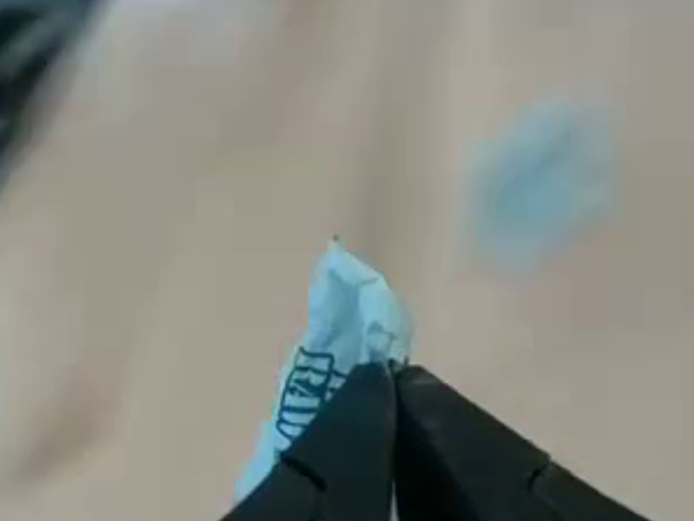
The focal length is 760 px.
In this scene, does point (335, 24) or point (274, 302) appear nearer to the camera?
point (274, 302)

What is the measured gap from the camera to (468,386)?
0.229 metres

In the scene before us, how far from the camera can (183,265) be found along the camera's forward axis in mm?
280

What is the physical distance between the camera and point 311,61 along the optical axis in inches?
13.66

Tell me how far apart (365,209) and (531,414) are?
0.101 metres

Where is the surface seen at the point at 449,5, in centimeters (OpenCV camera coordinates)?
(4.8, -11.9, 35.7)

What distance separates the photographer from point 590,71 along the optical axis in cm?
31.1

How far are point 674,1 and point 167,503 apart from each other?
0.289 metres

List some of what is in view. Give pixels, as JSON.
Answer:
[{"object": "sachet", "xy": [332, 367]}]

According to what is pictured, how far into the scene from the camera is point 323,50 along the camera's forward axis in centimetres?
35.2

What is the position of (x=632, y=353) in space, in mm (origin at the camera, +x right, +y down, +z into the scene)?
(84, 28, 227)

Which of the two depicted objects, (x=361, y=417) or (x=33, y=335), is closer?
(x=361, y=417)

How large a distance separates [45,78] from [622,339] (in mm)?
303

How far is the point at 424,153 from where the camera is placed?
297 mm

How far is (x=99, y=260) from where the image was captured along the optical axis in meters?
0.289

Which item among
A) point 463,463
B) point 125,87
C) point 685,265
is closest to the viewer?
point 463,463

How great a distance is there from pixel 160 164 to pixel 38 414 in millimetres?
119

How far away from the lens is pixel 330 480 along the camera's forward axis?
7.0 cm
